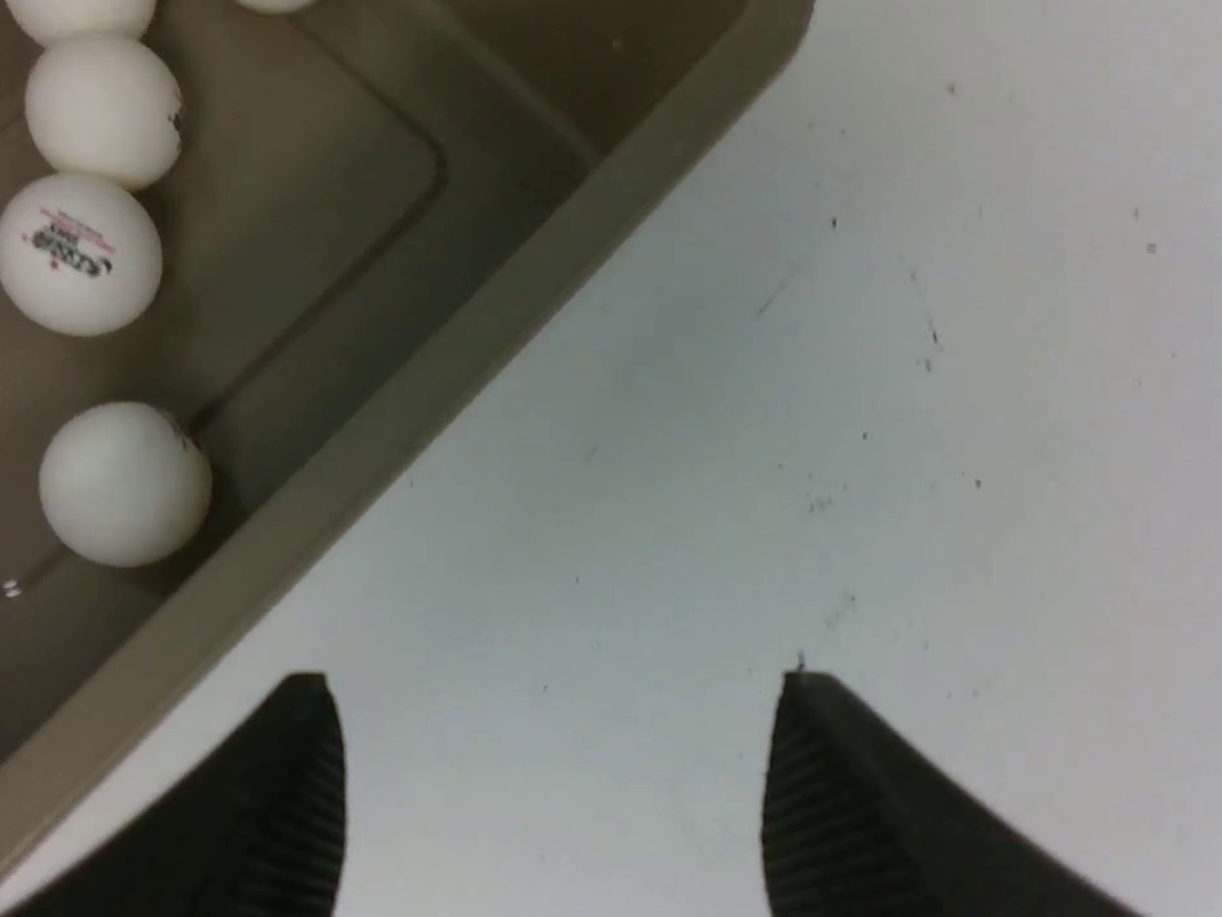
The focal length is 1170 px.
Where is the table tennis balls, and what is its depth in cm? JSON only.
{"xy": [124, 482], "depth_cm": 27.4}
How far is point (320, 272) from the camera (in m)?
0.332
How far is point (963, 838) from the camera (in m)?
0.084
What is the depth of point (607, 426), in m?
0.333
